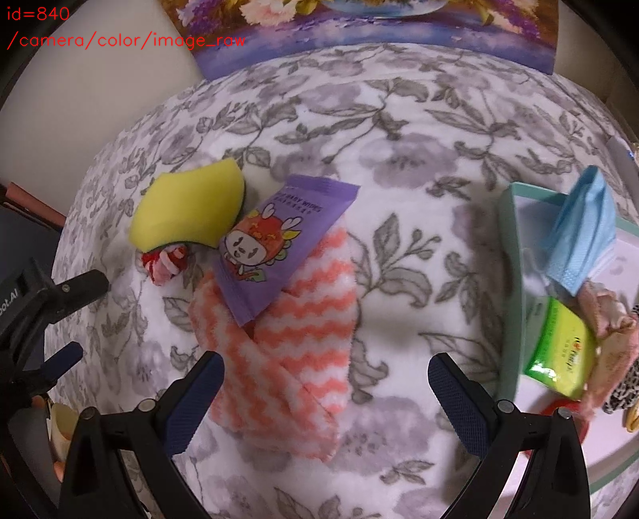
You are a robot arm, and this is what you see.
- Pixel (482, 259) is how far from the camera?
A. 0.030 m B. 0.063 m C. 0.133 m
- C
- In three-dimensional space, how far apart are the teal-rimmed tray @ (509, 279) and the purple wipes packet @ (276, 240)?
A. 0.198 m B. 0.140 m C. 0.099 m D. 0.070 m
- B
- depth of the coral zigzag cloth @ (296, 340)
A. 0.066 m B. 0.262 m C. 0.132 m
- C
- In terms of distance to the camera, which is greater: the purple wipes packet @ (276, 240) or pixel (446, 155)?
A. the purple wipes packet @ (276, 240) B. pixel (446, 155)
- B
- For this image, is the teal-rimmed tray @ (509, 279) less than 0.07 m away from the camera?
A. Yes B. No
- B
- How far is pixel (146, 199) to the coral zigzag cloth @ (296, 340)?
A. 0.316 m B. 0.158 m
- B
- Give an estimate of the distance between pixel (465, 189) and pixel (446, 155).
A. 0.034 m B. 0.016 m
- A
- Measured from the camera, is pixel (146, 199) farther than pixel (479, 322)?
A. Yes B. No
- A
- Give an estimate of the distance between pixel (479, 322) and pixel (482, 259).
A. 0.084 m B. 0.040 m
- B
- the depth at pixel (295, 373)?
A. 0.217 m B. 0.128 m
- B
